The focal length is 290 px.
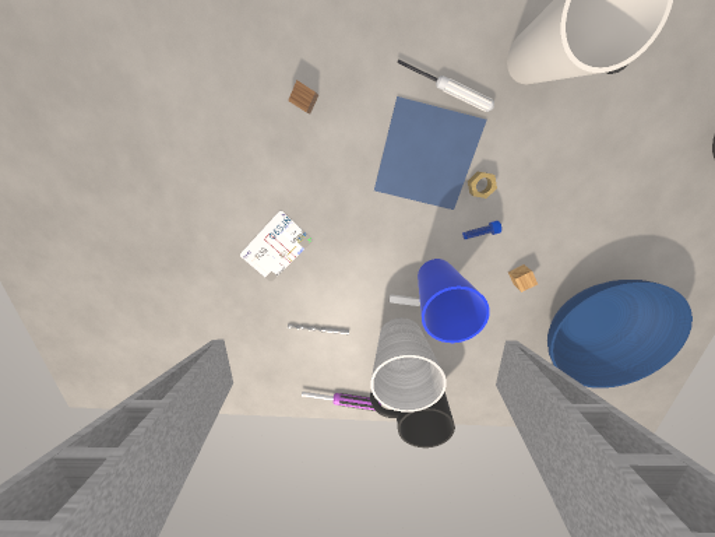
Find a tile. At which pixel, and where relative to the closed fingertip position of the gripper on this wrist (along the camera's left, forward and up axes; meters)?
[428,153], offset (-0.075, 0.223, 0.155)

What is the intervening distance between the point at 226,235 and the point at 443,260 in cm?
27.6

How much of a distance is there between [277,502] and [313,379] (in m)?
1.827

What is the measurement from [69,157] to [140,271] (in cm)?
15.1

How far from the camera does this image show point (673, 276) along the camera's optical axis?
0.361 metres

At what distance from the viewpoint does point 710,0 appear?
0.256m

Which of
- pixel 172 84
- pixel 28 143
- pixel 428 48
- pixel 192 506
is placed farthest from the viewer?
pixel 192 506

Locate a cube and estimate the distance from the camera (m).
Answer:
(303, 97), 0.283 m

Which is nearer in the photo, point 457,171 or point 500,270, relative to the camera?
point 457,171

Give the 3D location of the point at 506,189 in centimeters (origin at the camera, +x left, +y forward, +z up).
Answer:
(-17.0, 32.8, 9.0)

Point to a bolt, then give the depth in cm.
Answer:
(483, 230), 33.7 cm

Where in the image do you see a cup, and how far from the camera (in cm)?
(450,306), 34.4 cm

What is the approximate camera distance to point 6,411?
1516mm

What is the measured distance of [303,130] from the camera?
0.313m

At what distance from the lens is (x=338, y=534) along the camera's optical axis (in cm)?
184.7

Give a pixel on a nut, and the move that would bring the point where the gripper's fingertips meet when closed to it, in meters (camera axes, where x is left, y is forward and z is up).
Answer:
(488, 189), offset (-0.144, 0.230, 0.118)

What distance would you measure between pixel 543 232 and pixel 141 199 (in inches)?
19.31

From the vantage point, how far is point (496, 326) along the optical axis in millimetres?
402

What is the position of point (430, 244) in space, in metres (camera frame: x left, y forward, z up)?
(-0.091, 0.358, 0.030)

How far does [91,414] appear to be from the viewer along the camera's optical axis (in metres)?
1.495

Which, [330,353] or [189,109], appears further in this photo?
[330,353]

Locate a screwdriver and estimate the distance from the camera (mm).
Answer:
[457, 90], 283 mm

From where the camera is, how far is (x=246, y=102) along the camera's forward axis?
30.5 centimetres
